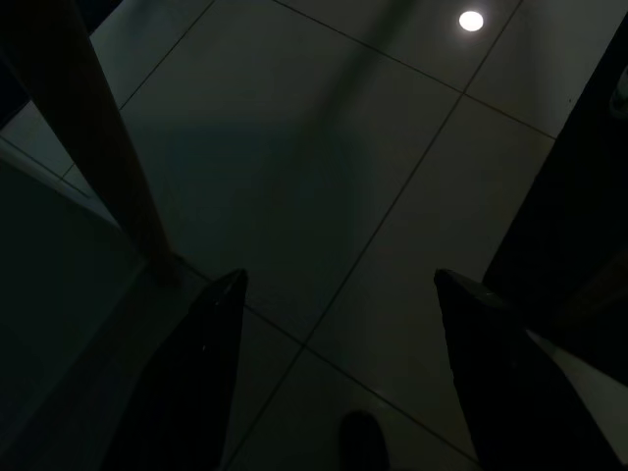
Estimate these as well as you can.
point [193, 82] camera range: 32.8in
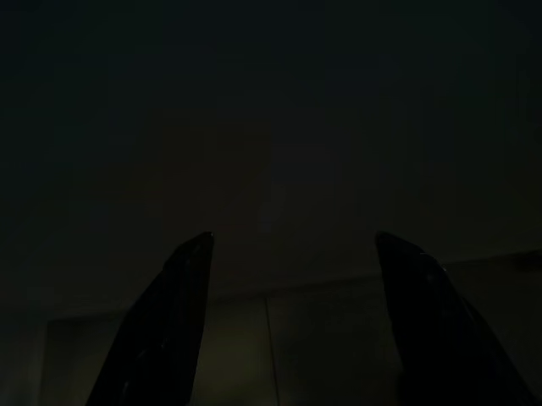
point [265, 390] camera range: 24.9in
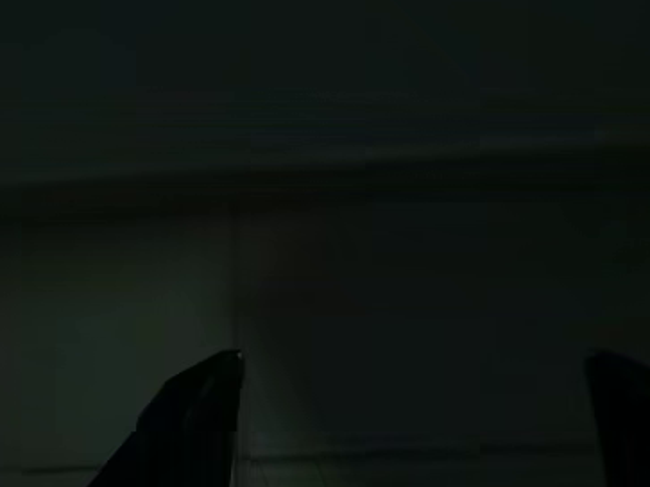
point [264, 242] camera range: 31.4in
